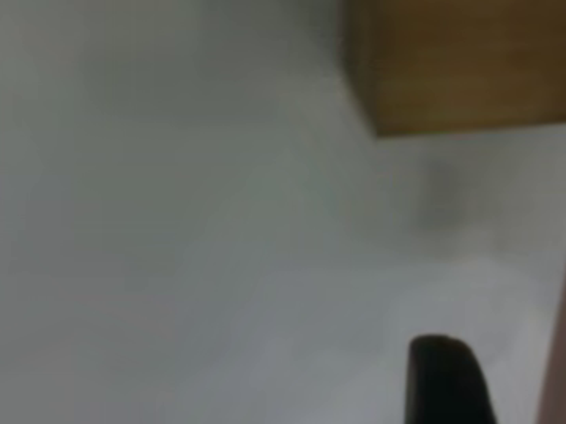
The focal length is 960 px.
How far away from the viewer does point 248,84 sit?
173 mm

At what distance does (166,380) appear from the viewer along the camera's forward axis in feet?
0.639

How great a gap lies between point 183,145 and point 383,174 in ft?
0.125

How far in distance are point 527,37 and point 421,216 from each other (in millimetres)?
53

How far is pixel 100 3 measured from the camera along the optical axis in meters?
0.165

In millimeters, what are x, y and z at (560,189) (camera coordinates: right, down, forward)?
(53, -4, 186)

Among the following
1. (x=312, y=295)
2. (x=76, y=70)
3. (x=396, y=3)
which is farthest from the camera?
(x=312, y=295)

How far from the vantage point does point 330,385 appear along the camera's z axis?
198mm

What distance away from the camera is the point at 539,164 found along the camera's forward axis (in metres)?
0.184

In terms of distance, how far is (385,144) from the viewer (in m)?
0.180

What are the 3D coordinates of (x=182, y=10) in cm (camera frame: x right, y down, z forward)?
(-1.7, -3.5, 16.7)

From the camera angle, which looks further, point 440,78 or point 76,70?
point 76,70

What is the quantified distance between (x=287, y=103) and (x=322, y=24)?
1.6 centimetres

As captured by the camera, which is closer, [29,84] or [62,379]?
[29,84]

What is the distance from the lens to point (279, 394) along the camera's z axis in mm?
198

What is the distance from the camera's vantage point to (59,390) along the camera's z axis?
0.634 feet

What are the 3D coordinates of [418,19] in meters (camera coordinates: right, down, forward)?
(0.020, -0.028, 0.139)

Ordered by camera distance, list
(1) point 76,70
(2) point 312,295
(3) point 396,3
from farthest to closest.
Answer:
1. (2) point 312,295
2. (1) point 76,70
3. (3) point 396,3

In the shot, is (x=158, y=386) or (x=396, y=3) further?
(x=158, y=386)

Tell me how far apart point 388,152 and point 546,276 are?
4.2 cm

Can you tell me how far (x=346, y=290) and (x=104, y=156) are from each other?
54mm

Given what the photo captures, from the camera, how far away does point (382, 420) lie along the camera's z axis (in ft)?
0.666

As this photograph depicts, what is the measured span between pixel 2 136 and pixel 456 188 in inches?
3.32
